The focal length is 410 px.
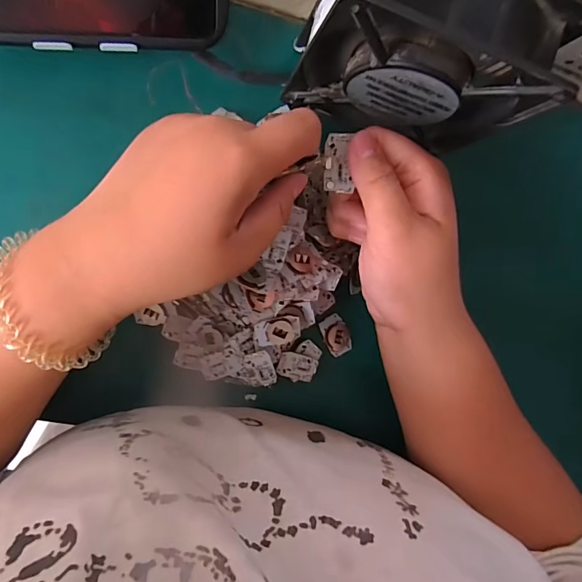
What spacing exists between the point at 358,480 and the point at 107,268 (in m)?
0.173

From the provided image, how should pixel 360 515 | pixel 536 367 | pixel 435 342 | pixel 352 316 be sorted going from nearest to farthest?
1. pixel 360 515
2. pixel 435 342
3. pixel 352 316
4. pixel 536 367

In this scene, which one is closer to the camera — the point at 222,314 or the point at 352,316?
the point at 222,314

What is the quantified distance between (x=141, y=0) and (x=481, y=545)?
0.342 m

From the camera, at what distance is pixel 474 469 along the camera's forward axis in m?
0.257

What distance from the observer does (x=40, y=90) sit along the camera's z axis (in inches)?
9.87

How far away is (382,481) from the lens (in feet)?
0.762

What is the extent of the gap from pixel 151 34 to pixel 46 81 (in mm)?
76

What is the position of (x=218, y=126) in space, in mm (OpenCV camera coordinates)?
(-32, -69, 175)

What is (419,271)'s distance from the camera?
21.7 centimetres

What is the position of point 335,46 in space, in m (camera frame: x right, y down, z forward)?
(0.024, -0.142, 0.252)

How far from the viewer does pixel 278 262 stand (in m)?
0.259

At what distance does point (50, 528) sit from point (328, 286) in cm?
20.3

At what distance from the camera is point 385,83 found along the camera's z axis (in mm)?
238

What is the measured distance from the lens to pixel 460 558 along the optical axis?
0.659 ft

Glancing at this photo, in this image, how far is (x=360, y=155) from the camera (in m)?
0.220

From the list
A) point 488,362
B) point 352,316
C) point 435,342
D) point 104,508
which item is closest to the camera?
point 104,508

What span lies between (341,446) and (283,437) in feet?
0.119

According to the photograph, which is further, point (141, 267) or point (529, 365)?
point (529, 365)

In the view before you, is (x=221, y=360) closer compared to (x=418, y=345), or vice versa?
(x=418, y=345)

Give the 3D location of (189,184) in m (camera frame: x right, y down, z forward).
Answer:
(-0.043, -0.044, 0.169)

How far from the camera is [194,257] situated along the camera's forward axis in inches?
6.83

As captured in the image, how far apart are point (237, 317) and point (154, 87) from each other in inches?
6.35
